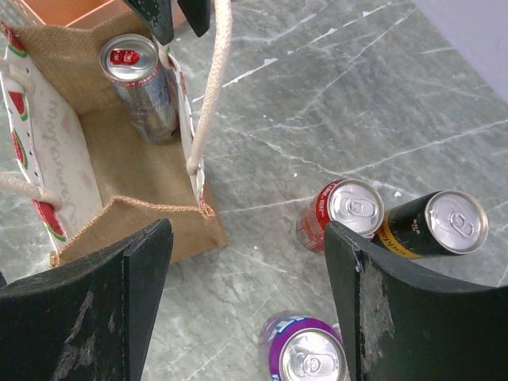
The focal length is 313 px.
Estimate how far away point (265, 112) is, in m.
0.432
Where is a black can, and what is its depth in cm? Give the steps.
Location: (436, 227)
Edges: (427, 195), (432, 255)
Size in the image = √((432 - 427)² + (255 - 195)²) = 60 px
True size ≈ 5.3 cm
Depth = focal length · true size / size in the image = 313 · 5.3 / 60 = 27.6 cm
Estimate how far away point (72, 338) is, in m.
0.069
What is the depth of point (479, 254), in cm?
40.6
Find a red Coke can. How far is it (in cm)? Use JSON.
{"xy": [345, 210], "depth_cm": 28.2}
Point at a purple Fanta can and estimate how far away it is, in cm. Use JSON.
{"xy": [305, 357], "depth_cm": 24.3}
